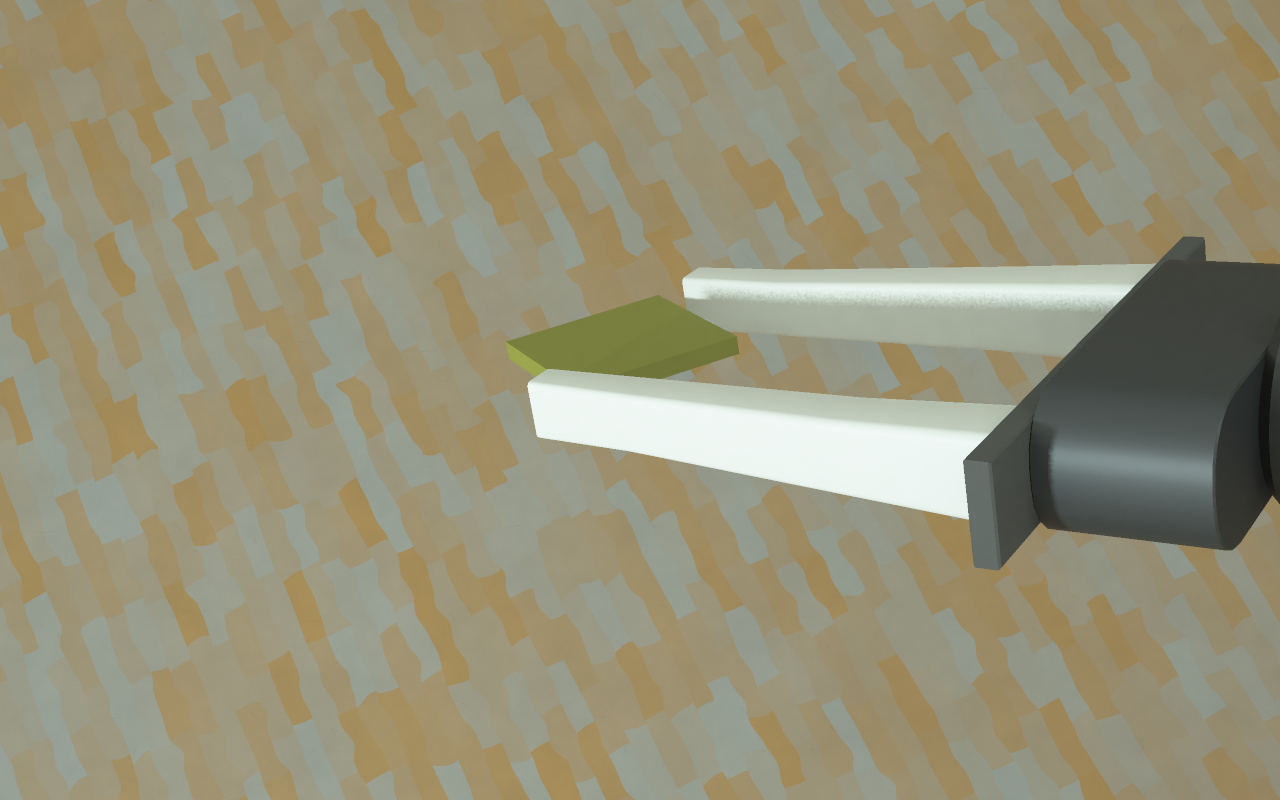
From where the camera is, is the point at (1205, 740) the more distant one compared to the tile near (627, 342)? (yes/no) Yes
From the camera's point of view, which is nearer: the point at (379, 627) or the point at (538, 434)? The point at (538, 434) is closer to the camera.
Range to the point at (1055, 255)? Report lengths in m. A rough figure will do. Approximately 1.6 m.
distance from camera to the point at (396, 37)? Report lengths in m. A rough figure will do. The point at (396, 37) sits about 1.8 m away.
I'd like the distance from the camera to the point at (470, 320). Report lengths in m. A rough figure will do. The point at (470, 320) sits about 1.7 m away.
Let me know the depth of the point at (508, 579). Report lengths in m. A rough figure will do. It's roughly 1.6 m from the lens.
